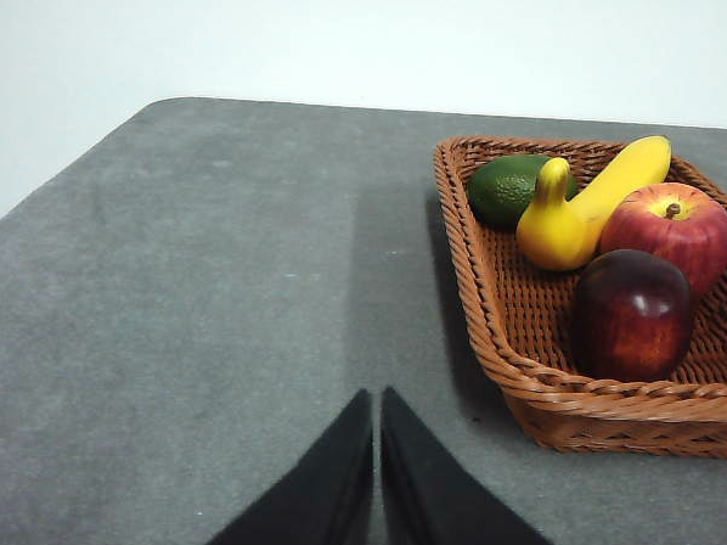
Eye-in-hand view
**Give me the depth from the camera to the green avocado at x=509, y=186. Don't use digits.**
Forty centimetres

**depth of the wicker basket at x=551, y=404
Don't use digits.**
Twenty-one centimetres

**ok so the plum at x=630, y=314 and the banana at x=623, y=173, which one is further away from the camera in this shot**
The banana

